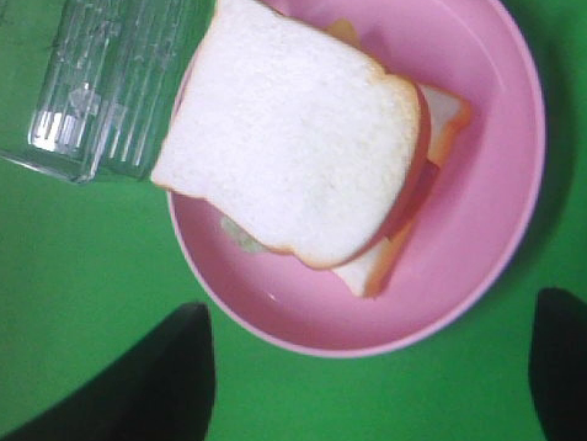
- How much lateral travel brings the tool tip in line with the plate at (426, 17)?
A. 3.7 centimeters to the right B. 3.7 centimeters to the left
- A
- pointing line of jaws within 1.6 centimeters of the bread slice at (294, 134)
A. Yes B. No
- B
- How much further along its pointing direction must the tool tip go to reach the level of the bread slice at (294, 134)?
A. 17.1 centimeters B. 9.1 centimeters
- A
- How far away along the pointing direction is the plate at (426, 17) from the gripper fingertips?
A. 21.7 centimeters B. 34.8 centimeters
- A
